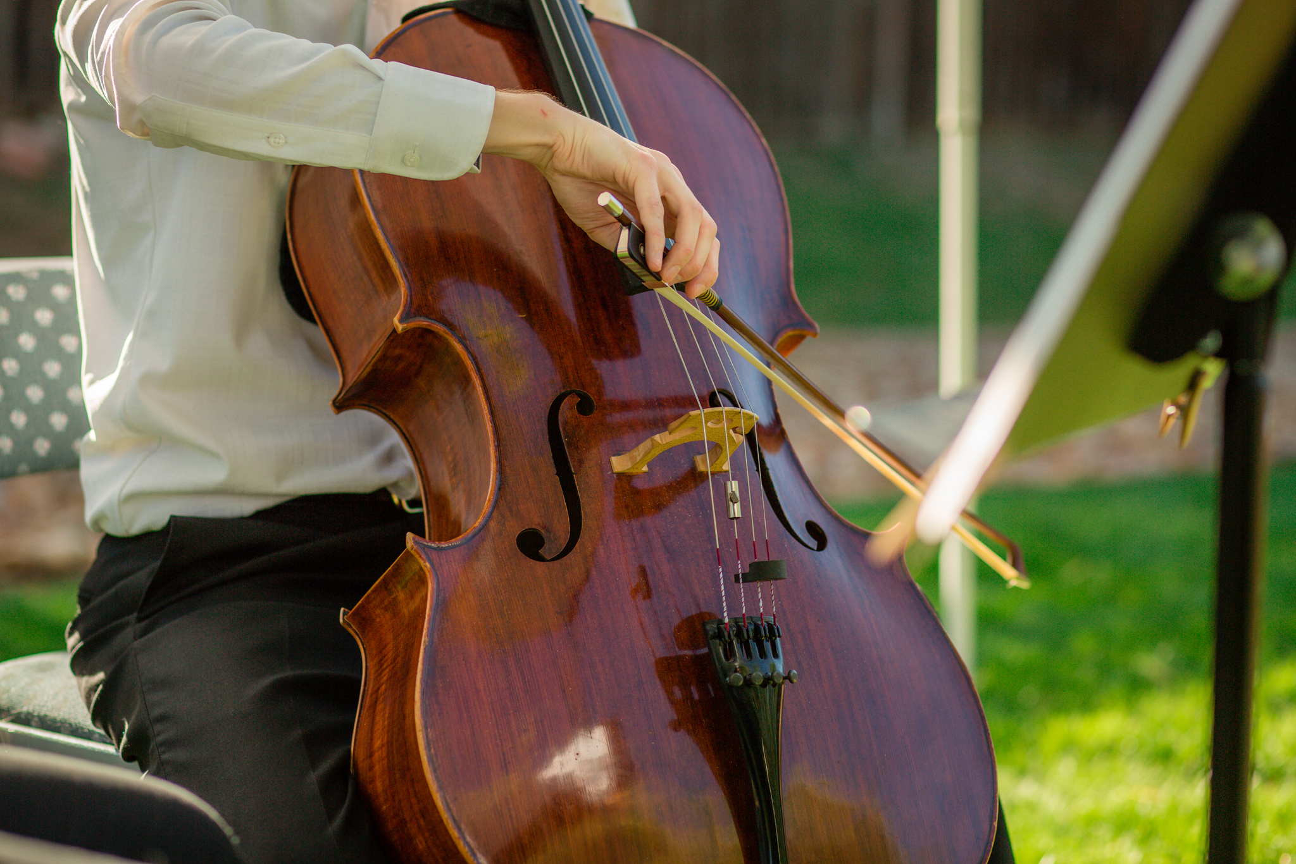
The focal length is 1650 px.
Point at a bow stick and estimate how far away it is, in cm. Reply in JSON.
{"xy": [805, 394], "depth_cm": 119.9}
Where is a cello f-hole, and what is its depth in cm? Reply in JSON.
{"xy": [564, 477], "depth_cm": 112.0}
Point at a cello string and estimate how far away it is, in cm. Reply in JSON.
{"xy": [704, 460], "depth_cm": 114.2}
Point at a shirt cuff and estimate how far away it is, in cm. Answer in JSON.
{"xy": [429, 125], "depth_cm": 110.2}
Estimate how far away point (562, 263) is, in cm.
121.1
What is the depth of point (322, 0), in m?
1.306
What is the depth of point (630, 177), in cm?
113.3
